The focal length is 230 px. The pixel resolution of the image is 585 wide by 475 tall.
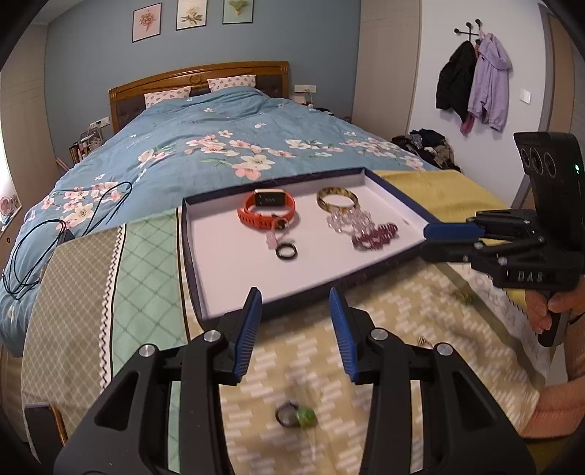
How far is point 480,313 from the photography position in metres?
0.176

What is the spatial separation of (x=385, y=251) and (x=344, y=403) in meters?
0.176

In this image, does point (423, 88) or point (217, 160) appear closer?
point (217, 160)

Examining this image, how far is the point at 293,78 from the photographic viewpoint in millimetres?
1949

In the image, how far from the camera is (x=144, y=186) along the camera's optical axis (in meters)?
0.454

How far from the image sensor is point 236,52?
1.575 meters

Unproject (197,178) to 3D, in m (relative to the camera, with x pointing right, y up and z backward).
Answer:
(-0.227, 0.132, -0.479)

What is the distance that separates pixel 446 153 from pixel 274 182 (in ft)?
5.519

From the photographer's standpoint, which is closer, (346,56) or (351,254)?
(351,254)

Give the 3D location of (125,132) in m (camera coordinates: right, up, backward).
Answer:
(-1.147, 0.699, -1.084)

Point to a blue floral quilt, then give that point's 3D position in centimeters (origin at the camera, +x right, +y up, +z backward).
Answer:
(190, 146), at (-33.2, 28.2, -62.2)

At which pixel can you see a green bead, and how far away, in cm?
(308,417), 11.2 cm

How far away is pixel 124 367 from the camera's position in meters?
0.051

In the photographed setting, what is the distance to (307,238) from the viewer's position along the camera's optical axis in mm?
263

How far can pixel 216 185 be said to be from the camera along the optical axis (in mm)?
478

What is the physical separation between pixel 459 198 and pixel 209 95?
191.7 centimetres

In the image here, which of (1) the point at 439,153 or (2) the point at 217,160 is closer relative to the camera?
(2) the point at 217,160

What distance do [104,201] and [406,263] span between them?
2.596ft

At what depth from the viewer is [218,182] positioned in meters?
0.485
